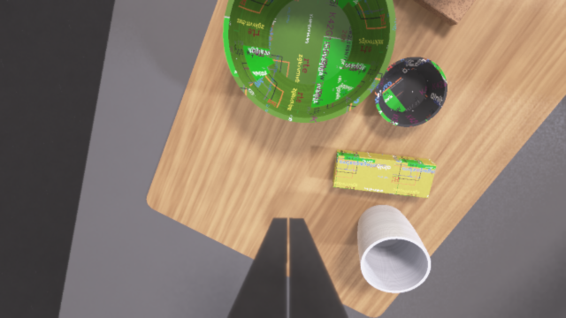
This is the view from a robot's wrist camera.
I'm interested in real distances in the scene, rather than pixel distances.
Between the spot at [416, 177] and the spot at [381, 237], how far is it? 3.0 in
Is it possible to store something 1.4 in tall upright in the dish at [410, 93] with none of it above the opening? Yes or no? no
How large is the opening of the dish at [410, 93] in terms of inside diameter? 2.3 in
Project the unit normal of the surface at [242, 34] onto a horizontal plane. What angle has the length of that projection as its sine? 73 deg
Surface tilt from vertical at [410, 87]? 90 deg
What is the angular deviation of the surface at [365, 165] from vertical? 90 deg
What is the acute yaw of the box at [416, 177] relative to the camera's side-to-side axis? 4 deg
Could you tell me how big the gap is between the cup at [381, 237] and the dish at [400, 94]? 3.6 in
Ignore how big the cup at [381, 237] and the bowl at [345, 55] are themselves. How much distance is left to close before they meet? 4.7 in
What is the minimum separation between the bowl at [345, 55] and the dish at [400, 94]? 0.5 in
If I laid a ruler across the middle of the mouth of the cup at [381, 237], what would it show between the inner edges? 2.3 in
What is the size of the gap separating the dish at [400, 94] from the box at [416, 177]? 1.4 in
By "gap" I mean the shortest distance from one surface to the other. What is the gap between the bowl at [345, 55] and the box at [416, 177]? 2.1 in
